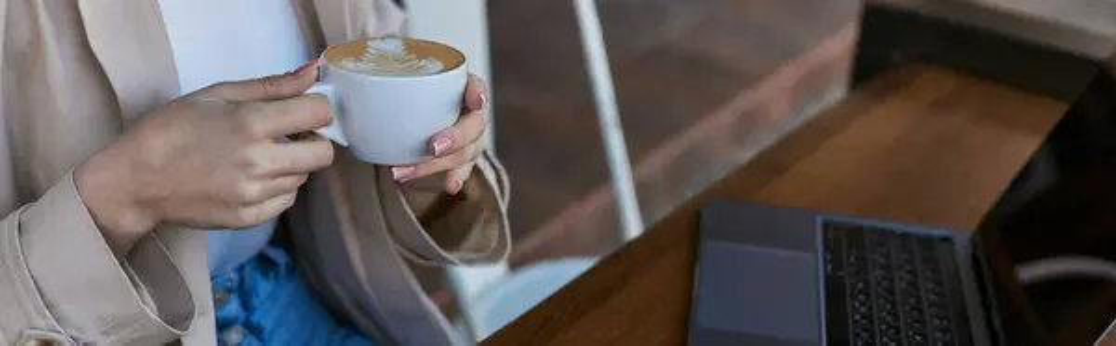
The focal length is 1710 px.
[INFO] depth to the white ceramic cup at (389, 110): 1073 mm.
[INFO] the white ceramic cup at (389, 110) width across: 97 mm.
